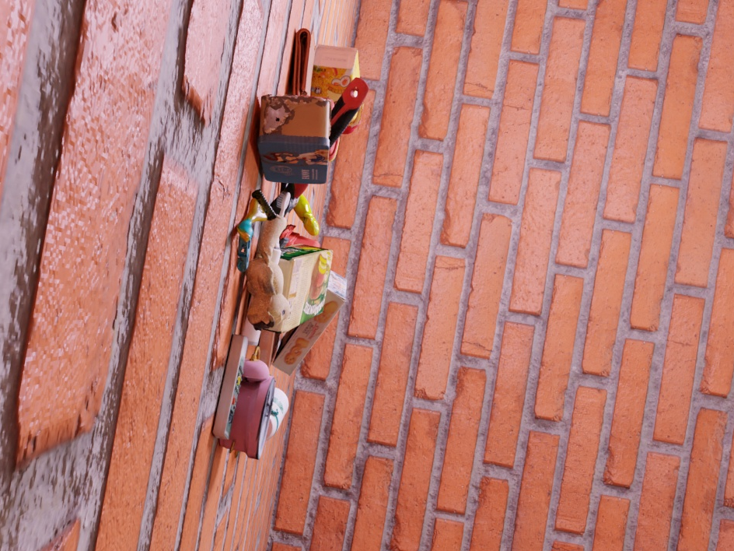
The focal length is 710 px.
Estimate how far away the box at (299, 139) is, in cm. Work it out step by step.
Edges: (293, 94), (293, 183)
True size parallel to the image plane ≈ 11.1 cm
Size in pixels = 183 - 94 = 89 px
Distance = focal length · true size / size in pixels = 710 · 11.1 / 89 = 88.6 cm
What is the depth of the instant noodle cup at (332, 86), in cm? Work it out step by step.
Edges: (345, 47), (345, 133)
True size parallel to the image plane ≈ 15.3 cm
Size in pixels = 133 - 47 = 86 px
Distance = focal length · true size / size in pixels = 710 · 15.3 / 86 = 126.3 cm
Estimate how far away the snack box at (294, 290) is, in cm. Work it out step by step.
Edges: (289, 246), (289, 330)
True size parallel to the image plane ≈ 13.4 cm
Size in pixels = 330 - 246 = 84 px
Distance = focal length · true size / size in pixels = 710 · 13.4 / 84 = 113.3 cm
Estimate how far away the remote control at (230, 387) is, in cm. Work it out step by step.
Edges: (241, 335), (219, 438)
True size parallel to the image plane ≈ 13.9 cm
Size in pixels = √((241 - 219)² + (438 - 335)²) = 105 px
Distance = focal length · true size / size in pixels = 710 · 13.9 / 105 = 94.0 cm
